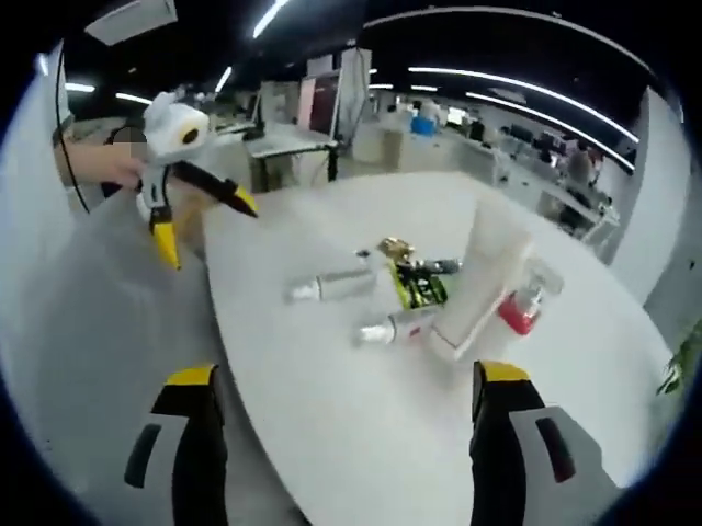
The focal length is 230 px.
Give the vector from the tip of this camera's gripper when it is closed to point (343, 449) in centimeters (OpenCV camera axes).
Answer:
(-1.4, 12.2, 4.4)

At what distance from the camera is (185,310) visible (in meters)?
0.293

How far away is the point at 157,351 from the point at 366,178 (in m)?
0.803

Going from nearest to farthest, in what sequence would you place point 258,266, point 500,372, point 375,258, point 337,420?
point 500,372, point 337,420, point 258,266, point 375,258

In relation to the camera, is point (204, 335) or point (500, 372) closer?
point (500, 372)

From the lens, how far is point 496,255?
16.9cm

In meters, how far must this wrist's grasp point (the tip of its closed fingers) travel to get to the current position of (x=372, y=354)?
0.148

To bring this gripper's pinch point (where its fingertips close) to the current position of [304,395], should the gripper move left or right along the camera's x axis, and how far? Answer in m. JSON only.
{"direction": "left", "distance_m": 0.056}

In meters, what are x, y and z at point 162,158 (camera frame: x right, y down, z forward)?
(-0.208, -0.121, 0.181)

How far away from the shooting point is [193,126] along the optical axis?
184mm

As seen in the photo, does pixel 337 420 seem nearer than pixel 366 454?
No

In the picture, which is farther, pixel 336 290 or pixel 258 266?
pixel 258 266

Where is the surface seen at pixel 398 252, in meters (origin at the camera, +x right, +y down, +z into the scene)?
(0.099, -0.024, 0.434)

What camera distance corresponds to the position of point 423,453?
0.167 meters

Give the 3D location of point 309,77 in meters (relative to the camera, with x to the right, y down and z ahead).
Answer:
(-0.140, -0.722, 0.672)

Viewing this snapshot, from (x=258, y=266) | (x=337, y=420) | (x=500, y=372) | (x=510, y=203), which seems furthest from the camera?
(x=510, y=203)

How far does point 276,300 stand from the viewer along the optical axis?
12.67 inches

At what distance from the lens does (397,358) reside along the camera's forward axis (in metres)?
0.260

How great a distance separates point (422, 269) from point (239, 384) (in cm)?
33.5

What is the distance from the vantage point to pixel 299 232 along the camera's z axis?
474mm

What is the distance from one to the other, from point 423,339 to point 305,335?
0.154m

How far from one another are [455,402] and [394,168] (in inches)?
130.62

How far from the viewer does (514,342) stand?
5.99 inches

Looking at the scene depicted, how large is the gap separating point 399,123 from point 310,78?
9.118 feet

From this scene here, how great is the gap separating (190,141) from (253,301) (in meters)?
0.235

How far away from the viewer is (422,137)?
98.19 inches

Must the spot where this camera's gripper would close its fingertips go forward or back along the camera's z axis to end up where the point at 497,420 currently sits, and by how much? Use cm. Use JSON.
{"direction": "back", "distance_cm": 7.4}
